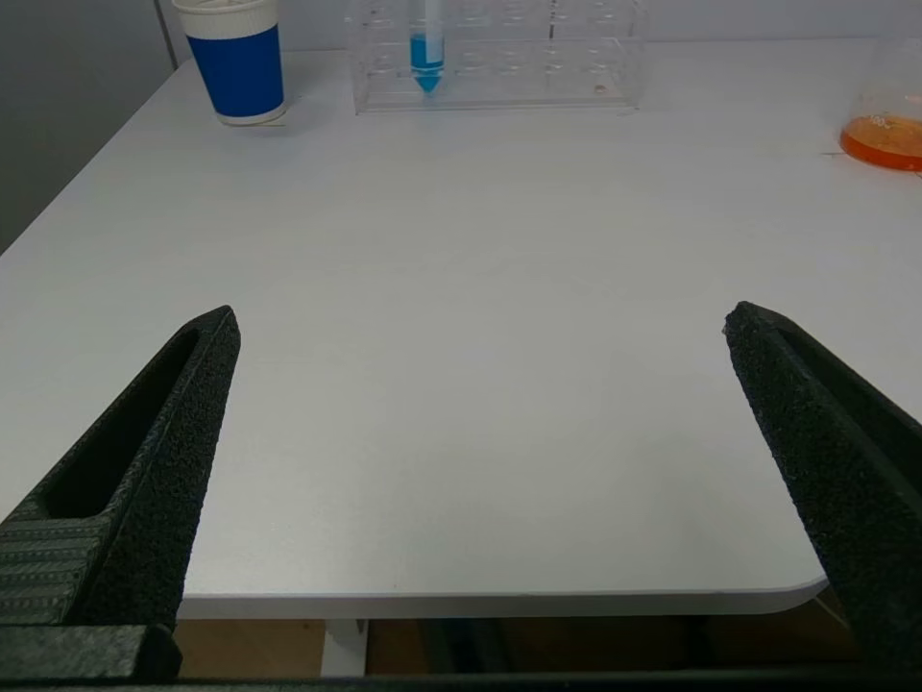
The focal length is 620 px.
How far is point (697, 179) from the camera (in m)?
0.42
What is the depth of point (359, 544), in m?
0.23
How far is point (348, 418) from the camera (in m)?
0.27
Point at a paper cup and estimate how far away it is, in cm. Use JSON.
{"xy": [231, 80], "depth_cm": 48.8}
